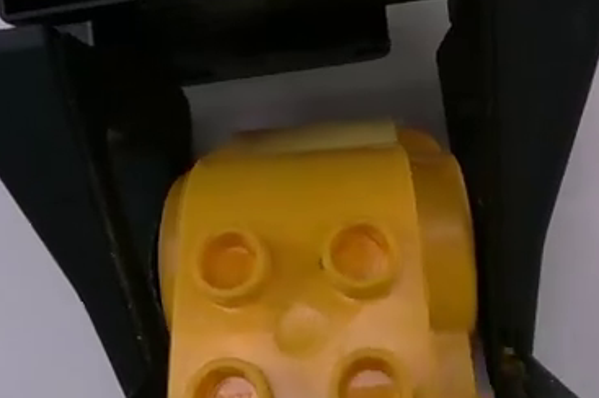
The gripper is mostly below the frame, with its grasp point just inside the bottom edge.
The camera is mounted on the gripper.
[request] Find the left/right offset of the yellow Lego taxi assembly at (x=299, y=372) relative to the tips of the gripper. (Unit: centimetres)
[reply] left: 0.6
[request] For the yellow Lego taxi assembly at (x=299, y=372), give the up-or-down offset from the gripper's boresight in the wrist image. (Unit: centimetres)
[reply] up: 1.3
